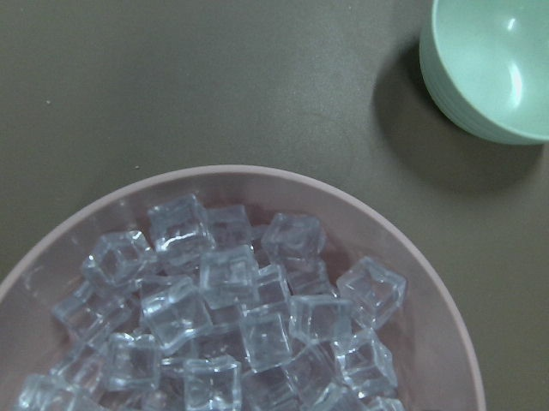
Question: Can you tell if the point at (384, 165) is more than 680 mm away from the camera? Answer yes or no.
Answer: no

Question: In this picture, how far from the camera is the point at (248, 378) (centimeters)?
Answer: The point at (248, 378) sits about 18.4 cm away.

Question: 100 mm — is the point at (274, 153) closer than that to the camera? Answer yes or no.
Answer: no

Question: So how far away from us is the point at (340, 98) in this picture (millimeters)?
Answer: Maybe 281 mm.

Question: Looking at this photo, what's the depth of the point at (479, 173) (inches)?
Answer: Depth: 11.3 in.

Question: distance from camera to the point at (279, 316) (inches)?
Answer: Close to 7.4 in.

